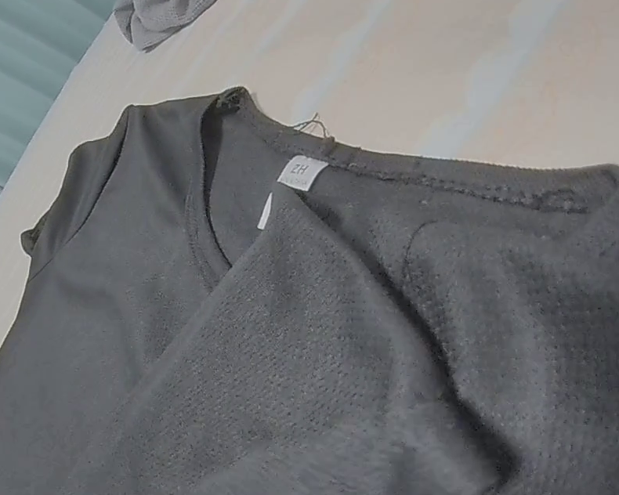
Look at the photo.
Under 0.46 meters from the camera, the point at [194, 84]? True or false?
true

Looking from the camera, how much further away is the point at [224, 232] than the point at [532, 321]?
0.091 meters

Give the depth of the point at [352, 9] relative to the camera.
0.196 meters

